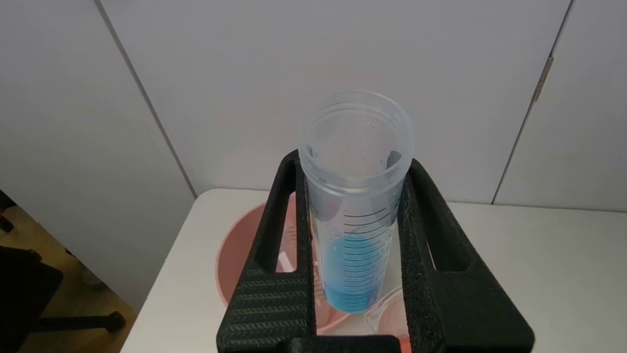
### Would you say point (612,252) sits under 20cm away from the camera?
No.

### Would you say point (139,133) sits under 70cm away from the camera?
Yes.

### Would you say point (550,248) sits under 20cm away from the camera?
No.

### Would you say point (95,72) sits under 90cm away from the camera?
Yes.

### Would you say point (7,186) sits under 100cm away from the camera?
Yes.

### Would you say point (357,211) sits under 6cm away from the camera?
No.

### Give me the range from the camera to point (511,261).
Around 39.4cm.

